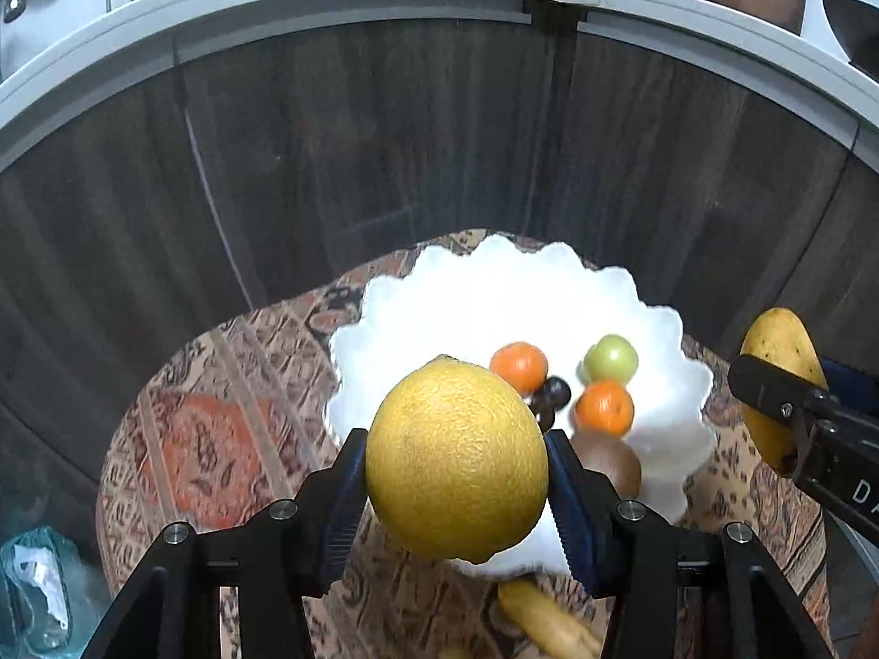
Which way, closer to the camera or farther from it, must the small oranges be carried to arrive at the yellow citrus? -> Closer
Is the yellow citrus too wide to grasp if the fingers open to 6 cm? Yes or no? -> No
